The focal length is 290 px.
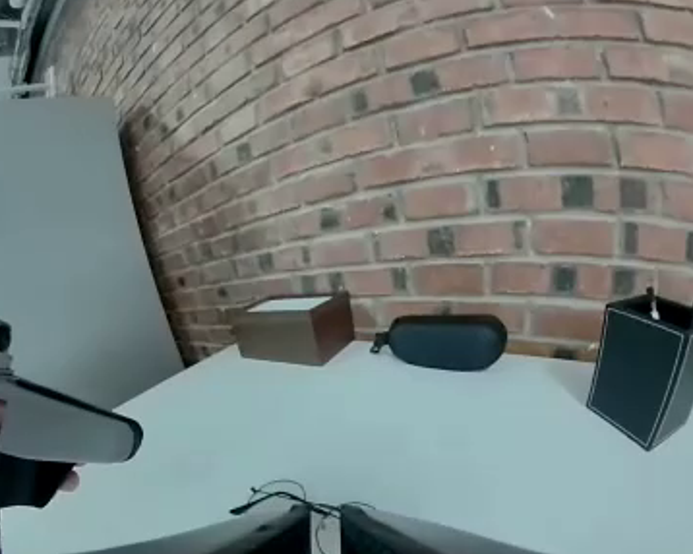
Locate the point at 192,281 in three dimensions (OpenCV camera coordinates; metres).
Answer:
(-0.438, -0.003, 0.784)

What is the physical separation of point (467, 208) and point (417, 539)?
0.432 m

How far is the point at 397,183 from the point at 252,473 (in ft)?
1.463

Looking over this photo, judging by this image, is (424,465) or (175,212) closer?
(424,465)

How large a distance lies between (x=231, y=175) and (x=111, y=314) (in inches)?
18.72

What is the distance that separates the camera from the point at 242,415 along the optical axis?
343mm

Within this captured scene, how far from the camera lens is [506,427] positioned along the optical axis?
255 millimetres

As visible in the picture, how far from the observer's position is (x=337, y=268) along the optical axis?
0.550 m

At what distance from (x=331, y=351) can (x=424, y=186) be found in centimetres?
30.0

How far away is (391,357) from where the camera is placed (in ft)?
1.491

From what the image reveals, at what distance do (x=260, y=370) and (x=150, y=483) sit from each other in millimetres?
267

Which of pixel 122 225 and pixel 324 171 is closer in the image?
pixel 324 171

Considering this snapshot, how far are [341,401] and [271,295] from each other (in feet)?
1.182

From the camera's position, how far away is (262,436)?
0.293 meters

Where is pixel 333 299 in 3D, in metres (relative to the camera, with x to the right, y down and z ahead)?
(-0.021, 0.037, 0.506)

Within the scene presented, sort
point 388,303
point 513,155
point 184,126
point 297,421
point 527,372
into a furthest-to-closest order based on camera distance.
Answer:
point 184,126
point 388,303
point 513,155
point 527,372
point 297,421

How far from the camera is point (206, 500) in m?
0.201

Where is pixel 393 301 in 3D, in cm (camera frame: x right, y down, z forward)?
(8.2, 4.0, 50.9)

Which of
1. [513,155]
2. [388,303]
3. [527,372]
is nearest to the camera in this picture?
[527,372]

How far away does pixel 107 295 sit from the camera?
0.634 meters

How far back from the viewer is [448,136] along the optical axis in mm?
419

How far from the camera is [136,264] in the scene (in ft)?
2.355
